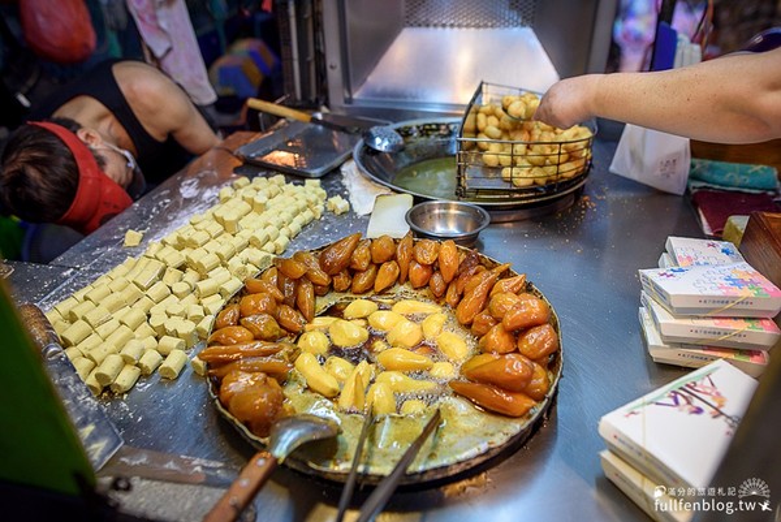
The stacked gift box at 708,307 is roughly 177 millimetres across.
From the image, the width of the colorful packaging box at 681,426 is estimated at 122 millimetres.
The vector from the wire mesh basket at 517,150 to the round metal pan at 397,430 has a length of 740 millimetres.
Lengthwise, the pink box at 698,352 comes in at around 175 millimetres.
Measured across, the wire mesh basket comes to 273 millimetres.
